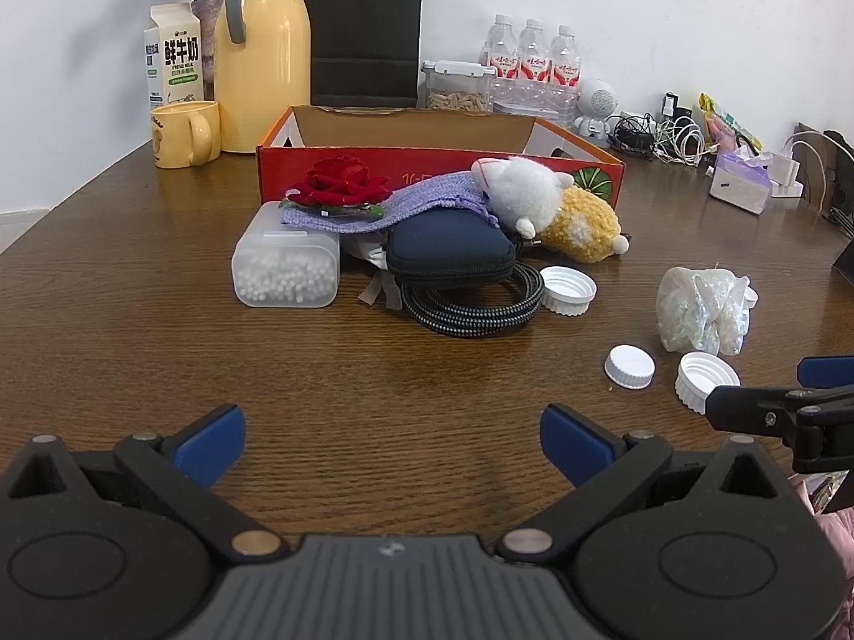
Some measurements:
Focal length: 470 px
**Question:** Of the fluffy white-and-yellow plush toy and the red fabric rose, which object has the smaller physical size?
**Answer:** the red fabric rose

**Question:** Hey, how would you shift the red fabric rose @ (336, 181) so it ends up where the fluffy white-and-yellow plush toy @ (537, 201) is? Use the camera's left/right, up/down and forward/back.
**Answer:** right by 0.125 m, then down by 0.010 m, then forward by 0.003 m

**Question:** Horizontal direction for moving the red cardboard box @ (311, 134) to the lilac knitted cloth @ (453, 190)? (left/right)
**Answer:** right

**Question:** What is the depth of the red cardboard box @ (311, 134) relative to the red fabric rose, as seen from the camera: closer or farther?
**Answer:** farther

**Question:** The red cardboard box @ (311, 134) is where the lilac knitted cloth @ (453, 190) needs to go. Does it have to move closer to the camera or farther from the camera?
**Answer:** farther

